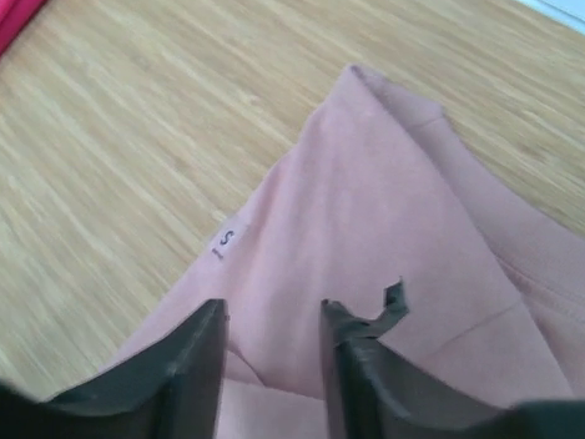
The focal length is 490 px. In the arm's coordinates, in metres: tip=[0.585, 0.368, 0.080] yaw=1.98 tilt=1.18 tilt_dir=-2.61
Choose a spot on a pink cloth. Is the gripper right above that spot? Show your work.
Pink cloth: pixel (379, 198)
Where the gripper would land: (302, 332)
Gap right in the picture: about 0.033 m
Gap up in the picture: about 0.050 m
Picture right, in the arm's axes = (cos(yaw), sin(yaw)) = (cos(1.98), sin(1.98)) = (-0.398, 0.917)
Picture up, in the arm's axes = (-sin(yaw), cos(yaw)) = (-0.917, -0.398)
Move = gap right * picture right + gap up * picture up = 0.033 * (-0.398, 0.917) + 0.050 * (-0.917, -0.398) = (-0.059, 0.010) m
New position = tip + move = (0.585, 0.368) + (-0.059, 0.010) = (0.526, 0.378) m
Length of the move = sqrt((-0.059)^2 + 0.010^2) = 0.060 m
Lined up (within 0.02 m)? 0.060 >= 0.02, so no
